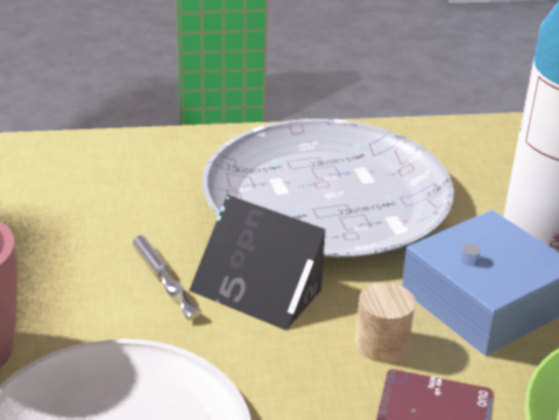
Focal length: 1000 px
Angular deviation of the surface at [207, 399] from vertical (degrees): 73
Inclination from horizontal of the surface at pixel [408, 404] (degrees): 0
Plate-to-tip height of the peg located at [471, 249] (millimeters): 8
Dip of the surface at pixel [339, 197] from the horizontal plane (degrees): 0
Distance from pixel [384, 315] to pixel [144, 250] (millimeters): 155
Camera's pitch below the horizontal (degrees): 34
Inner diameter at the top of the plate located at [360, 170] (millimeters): 154
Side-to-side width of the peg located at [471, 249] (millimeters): 10
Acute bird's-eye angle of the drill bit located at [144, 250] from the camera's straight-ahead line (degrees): 31
